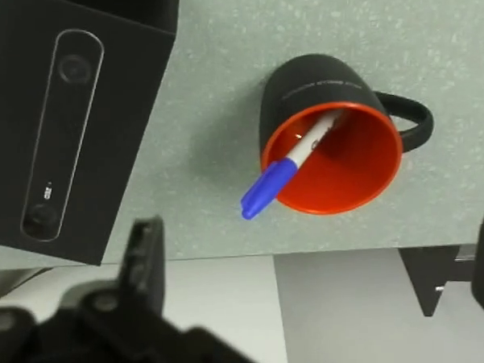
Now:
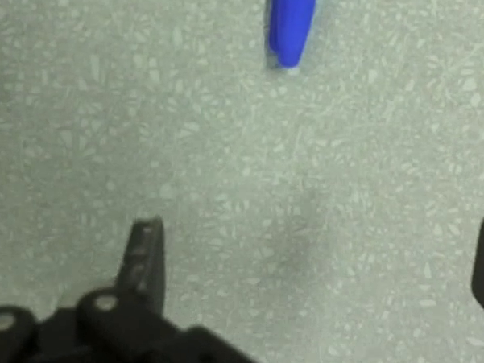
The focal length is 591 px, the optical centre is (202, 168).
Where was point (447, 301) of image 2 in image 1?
out of view
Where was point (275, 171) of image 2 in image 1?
out of view
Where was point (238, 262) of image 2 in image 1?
[458, 157]
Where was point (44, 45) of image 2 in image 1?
[380, 48]
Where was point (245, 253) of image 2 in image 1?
[463, 152]
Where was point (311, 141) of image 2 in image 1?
out of view
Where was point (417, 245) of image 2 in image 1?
out of view
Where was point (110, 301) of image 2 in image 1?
on the gripper
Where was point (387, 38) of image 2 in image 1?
out of view
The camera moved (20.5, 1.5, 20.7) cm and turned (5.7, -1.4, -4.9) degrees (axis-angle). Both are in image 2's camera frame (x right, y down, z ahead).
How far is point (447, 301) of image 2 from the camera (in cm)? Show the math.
In image 1: out of view, so can't triangulate
Depth by eye ≈ 27.6 cm
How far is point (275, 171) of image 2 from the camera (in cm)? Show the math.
In image 1: out of view, so can't triangulate
Depth by eye ≈ 24.7 cm
